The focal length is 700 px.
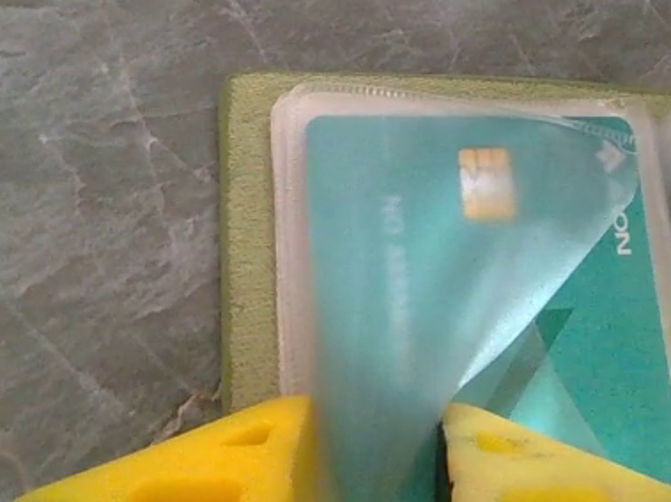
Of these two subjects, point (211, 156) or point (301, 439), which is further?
point (211, 156)

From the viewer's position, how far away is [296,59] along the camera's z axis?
113 mm

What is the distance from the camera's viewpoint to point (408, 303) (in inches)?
3.89

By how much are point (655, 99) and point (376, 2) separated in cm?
5.5

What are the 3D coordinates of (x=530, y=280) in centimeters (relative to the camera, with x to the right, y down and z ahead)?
(2.9, 0.4, 10.3)

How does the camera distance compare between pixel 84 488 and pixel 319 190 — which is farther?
pixel 319 190

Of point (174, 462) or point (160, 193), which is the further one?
point (160, 193)

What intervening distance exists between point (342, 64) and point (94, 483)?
2.85 inches

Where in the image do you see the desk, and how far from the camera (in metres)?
(23, 119), 0.103 metres

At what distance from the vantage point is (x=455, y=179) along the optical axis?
10.4cm

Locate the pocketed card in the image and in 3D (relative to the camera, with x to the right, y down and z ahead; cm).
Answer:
(608, 349), at (4.1, 1.5, 10.3)

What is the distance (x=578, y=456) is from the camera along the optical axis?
7.7 cm

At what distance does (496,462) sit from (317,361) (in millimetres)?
31

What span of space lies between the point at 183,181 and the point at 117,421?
0.115 feet

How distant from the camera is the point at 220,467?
7.7 centimetres

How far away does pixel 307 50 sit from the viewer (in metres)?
0.114

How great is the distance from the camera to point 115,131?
0.344 ft

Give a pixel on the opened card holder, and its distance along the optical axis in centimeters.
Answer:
(246, 246), 10.4 centimeters

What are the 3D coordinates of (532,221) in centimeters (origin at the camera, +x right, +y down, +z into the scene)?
(3.0, -0.4, 10.5)

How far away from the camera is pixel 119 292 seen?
0.330 ft
